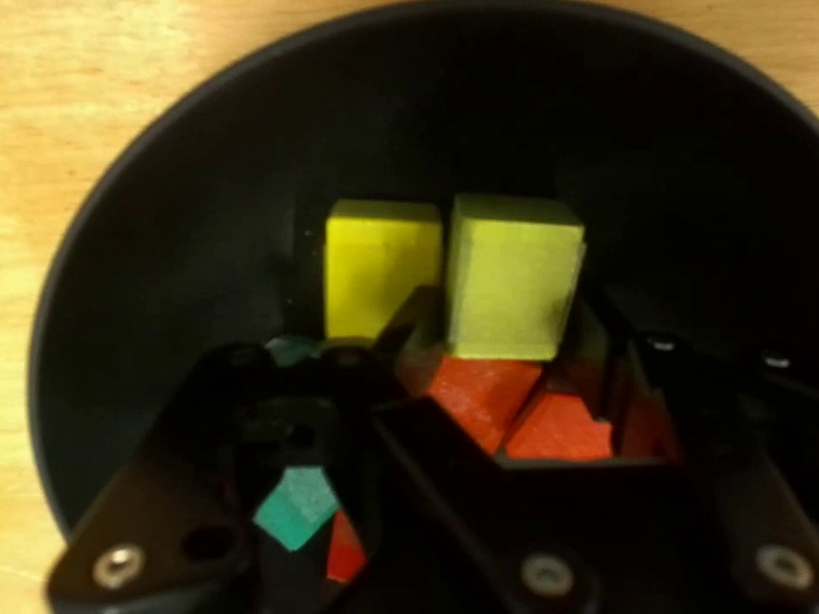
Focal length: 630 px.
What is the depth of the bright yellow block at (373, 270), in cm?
15.8
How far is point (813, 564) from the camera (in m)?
0.069
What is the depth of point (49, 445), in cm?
13.1
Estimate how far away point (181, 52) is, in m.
0.158
